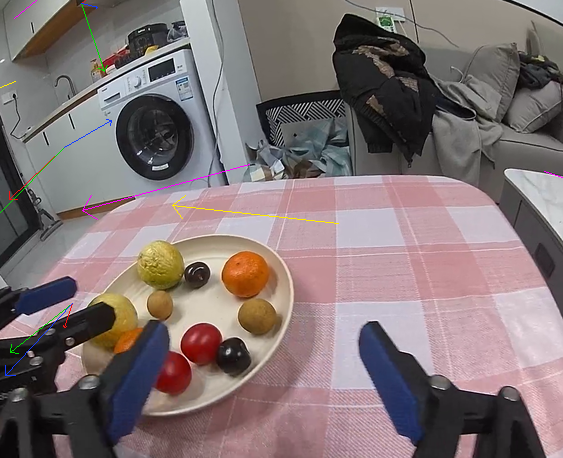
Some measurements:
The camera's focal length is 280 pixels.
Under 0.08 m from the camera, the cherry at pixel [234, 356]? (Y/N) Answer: N
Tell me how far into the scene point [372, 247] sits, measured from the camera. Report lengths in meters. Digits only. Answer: 0.270
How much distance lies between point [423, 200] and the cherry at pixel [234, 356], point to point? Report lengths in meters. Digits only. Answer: 0.298
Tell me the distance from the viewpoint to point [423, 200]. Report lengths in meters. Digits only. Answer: 0.330
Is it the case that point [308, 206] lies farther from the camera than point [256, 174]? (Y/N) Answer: N
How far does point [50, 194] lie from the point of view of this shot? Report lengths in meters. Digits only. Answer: 1.745
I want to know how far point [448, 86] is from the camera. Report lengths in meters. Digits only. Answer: 0.912
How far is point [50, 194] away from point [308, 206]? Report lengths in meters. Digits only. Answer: 2.440
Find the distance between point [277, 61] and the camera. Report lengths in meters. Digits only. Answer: 1.489
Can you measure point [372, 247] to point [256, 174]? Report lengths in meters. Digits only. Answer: 1.092
